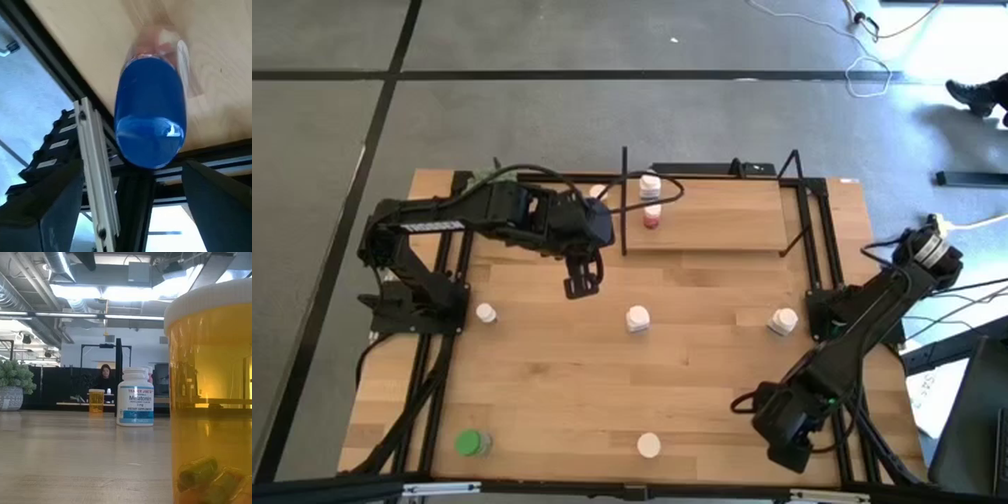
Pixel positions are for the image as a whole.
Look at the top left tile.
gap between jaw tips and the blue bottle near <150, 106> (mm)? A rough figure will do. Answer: 29 mm
